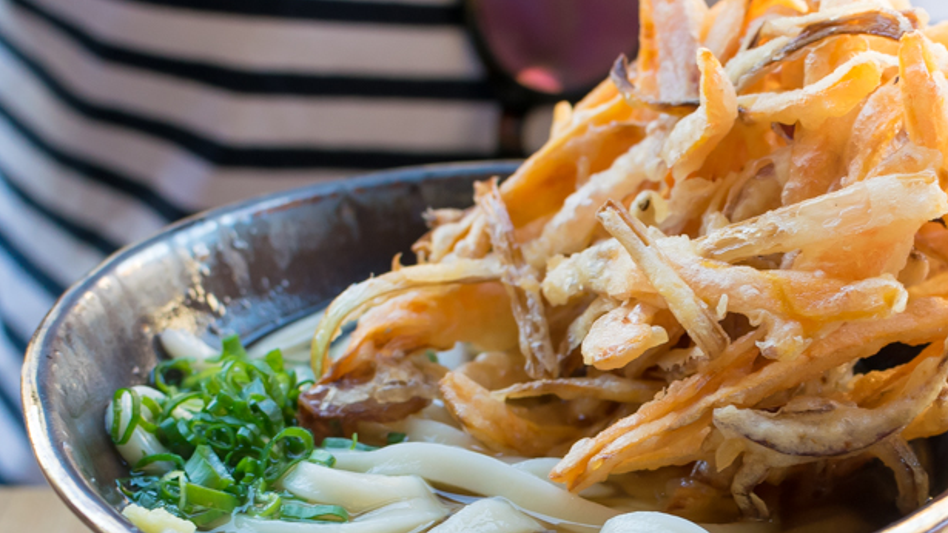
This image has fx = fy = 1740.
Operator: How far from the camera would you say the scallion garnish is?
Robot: 0.332 metres.
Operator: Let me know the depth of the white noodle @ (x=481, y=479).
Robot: 0.325 metres.
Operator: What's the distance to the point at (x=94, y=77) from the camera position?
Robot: 0.541 metres.
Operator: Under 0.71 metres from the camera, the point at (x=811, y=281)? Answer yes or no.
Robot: Yes.
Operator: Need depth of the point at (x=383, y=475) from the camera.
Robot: 0.329 metres.
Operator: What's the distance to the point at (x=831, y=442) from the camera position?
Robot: 0.288 metres.
